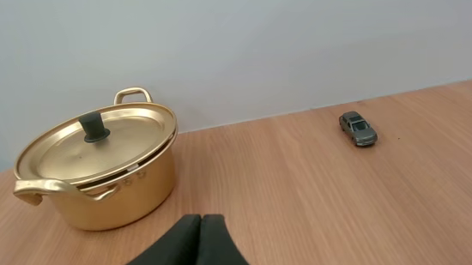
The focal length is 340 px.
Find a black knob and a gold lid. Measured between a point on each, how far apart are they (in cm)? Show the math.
Black knob: pixel (91, 121), depth ≈ 34.2 cm
Gold lid: pixel (64, 153), depth ≈ 34.3 cm
Offset across the image ≈ 4.4 cm
Depth offset = 34.3 − 34.2 = 0.1 cm
Straight-line distance = √(offset across the image² + depth offset²) = √(4.4² + 0.1²) = 4.4 cm
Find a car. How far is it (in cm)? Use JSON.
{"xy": [360, 131], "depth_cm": 39.6}
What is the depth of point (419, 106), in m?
0.46
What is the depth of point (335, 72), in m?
0.48
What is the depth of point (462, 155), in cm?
35.1
